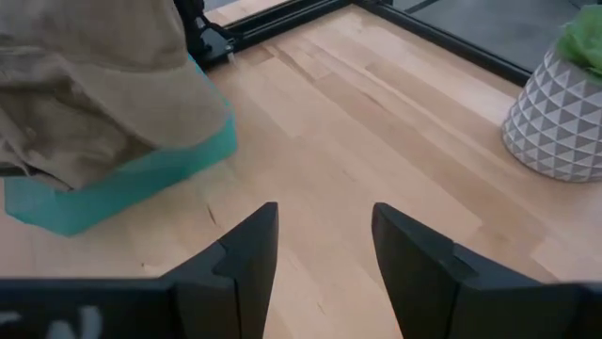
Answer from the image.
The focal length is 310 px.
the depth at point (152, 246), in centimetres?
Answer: ~34.6 centimetres
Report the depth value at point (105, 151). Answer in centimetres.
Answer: ~32.3 centimetres
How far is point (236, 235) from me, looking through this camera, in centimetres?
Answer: ~7.6 centimetres
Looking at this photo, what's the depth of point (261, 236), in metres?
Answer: ~0.076 metres
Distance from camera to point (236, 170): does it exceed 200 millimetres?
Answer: Yes
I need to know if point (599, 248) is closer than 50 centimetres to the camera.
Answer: Yes
